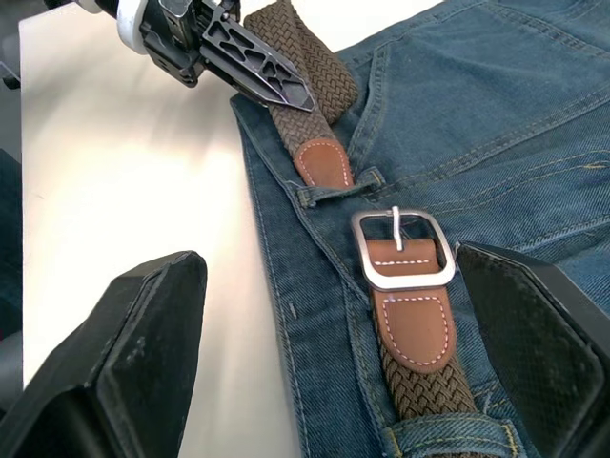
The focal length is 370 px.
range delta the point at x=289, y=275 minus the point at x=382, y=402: 4.1cm
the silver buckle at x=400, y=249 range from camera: 16.0cm
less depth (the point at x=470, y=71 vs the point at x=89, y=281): the point at x=89, y=281
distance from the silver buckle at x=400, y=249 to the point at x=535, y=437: 9.6cm
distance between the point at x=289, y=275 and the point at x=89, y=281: 11.7cm
